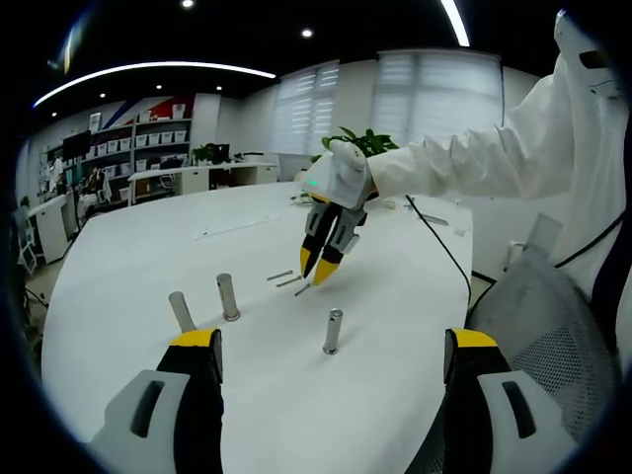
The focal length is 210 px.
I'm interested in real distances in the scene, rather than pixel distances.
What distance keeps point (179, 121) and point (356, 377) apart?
5923mm

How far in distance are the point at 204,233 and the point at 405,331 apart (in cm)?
51.0

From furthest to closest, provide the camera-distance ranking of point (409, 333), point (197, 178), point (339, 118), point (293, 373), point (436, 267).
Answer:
point (339, 118) > point (197, 178) > point (436, 267) > point (409, 333) > point (293, 373)

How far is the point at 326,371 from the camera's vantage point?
0.199 m

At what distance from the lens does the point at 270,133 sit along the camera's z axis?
13.285ft

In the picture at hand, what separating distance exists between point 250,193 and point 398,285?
87.9 cm

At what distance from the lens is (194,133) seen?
401.1cm

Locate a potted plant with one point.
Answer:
(360, 143)

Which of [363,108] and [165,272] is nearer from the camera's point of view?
[165,272]

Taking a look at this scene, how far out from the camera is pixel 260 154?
3784 millimetres

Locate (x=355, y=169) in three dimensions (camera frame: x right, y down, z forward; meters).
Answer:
(0.028, -0.076, 0.211)

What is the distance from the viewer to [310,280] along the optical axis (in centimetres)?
36.3

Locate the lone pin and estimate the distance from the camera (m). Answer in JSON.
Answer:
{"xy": [333, 331], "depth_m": 0.210}

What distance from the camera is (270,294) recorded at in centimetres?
31.3

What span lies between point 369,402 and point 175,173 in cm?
355.4

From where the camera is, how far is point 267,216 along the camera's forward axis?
662 millimetres

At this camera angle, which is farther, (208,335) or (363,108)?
(363,108)

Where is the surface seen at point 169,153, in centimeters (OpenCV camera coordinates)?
(-392.1, -215.7, 368.5)

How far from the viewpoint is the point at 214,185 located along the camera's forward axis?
354.2 centimetres
